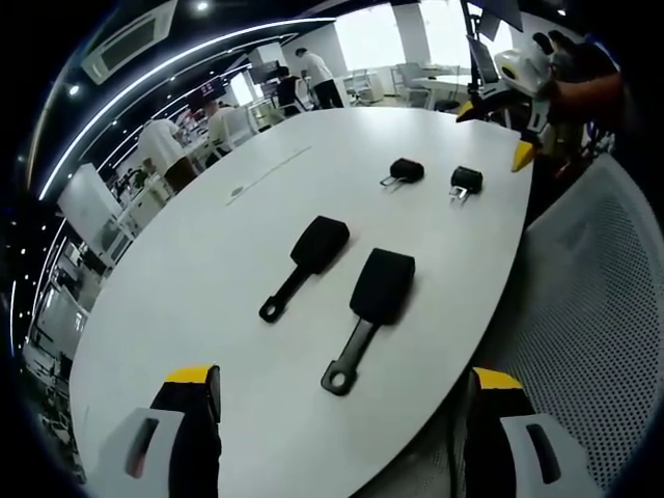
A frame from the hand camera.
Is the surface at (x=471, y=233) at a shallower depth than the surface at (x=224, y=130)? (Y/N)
Y
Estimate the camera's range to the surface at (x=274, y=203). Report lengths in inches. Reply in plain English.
Depth: 15.9 inches.
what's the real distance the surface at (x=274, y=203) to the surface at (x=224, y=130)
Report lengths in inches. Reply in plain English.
Roughly 88.2 inches.
